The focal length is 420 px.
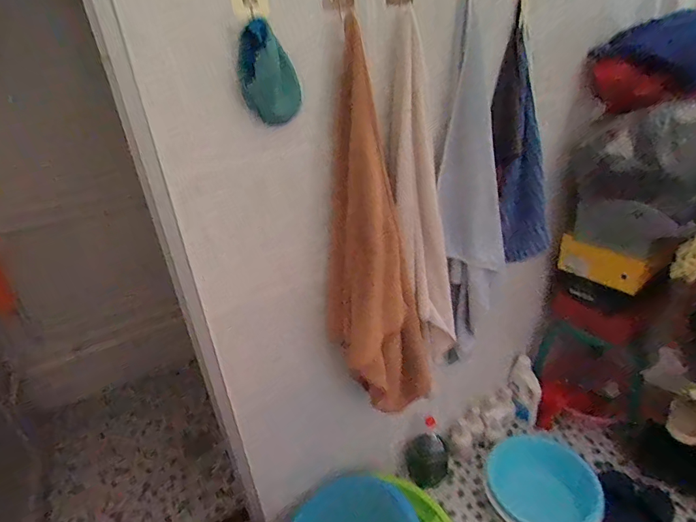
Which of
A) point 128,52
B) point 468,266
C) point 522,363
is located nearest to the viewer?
point 128,52

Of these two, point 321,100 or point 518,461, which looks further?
point 518,461

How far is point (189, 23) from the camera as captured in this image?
70.3cm

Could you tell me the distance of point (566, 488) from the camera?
4.719ft

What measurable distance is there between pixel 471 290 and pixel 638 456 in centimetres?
105.8

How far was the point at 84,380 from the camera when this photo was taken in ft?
5.375

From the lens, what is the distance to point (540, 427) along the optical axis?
5.681 feet

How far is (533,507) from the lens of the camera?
54.98 inches

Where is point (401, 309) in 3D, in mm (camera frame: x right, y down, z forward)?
(135, 121, 1050)

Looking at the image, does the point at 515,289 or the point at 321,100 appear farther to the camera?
the point at 515,289

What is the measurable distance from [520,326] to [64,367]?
1.801m

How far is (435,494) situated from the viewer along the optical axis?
147.1cm

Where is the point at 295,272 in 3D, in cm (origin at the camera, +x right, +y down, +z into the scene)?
(-13.5, 2.9, 107.8)

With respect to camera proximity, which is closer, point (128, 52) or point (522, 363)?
point (128, 52)

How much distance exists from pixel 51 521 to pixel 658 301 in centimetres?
211.8

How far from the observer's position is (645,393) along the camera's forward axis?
4.957 ft

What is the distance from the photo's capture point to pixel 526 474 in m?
1.483

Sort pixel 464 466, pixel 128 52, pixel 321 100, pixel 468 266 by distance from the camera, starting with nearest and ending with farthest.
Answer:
pixel 128 52 → pixel 321 100 → pixel 468 266 → pixel 464 466

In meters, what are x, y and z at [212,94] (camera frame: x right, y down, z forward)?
(-0.249, -0.306, 0.773)

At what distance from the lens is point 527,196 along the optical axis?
49.51 inches

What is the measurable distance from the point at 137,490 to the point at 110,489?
0.299 ft

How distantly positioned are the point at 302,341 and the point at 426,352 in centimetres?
35.5

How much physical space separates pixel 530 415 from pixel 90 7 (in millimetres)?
1893
